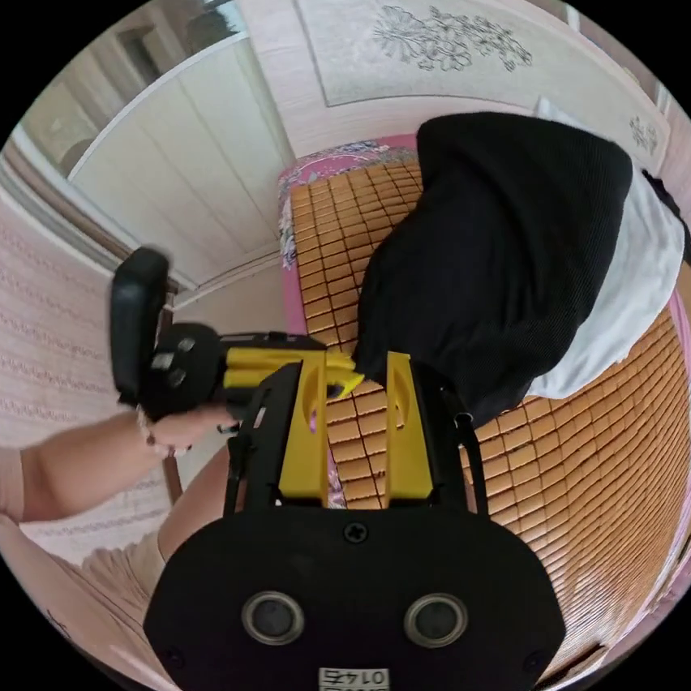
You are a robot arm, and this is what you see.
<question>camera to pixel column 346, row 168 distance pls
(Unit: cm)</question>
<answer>43.5 cm</answer>
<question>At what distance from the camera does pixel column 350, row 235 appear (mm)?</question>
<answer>370 mm</answer>
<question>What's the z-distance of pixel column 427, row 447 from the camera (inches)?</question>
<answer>2.6 in</answer>
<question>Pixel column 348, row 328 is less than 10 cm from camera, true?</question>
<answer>No</answer>
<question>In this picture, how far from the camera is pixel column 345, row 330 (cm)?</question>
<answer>32.6 cm</answer>
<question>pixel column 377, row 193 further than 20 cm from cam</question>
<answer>Yes</answer>
